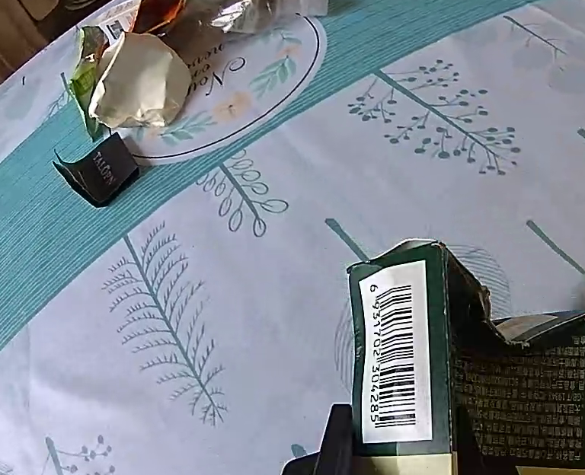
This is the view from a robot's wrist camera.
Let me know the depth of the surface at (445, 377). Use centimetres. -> About 8.9 cm.
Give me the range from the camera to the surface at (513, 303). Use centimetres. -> About 21.3 cm.
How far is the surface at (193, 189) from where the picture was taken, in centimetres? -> About 31.4 cm.
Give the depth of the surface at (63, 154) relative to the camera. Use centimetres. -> About 39.5 cm.
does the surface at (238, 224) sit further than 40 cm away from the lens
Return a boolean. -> False
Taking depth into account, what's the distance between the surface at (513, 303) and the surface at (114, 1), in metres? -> About 0.638 m.
